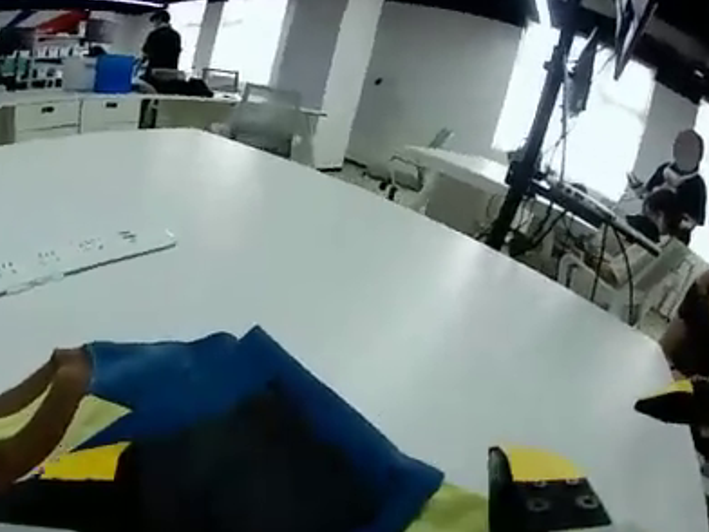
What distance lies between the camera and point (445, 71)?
4.35 meters

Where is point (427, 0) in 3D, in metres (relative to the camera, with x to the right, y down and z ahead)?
(1.089, -3.551, 4.171)

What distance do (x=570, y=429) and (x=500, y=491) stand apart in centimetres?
21.5

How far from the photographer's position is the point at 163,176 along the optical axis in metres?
0.50

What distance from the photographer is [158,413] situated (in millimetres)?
159

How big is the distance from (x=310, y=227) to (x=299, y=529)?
36.7 centimetres

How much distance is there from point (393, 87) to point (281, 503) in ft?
17.19

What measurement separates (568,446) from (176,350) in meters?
0.28

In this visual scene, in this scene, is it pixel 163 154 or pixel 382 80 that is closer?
pixel 163 154

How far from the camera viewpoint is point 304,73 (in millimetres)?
3915

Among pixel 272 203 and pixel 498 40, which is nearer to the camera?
pixel 272 203

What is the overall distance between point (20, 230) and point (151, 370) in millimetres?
253

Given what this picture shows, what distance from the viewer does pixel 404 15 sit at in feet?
14.36

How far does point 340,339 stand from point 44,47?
19.859ft

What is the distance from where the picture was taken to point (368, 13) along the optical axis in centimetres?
380.6

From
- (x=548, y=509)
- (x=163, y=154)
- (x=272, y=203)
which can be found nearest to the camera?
(x=548, y=509)

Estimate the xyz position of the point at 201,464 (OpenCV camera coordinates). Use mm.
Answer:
(-66, 88, 143)

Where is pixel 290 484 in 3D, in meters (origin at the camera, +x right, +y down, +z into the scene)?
(-0.026, 0.097, 0.148)

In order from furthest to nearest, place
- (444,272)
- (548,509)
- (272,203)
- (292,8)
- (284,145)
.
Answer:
(292,8) > (284,145) > (272,203) > (444,272) > (548,509)

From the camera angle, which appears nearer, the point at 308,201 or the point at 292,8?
the point at 308,201

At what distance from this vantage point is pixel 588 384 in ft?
1.02

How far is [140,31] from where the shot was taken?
5126 mm

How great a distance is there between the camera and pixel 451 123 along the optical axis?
4484 millimetres
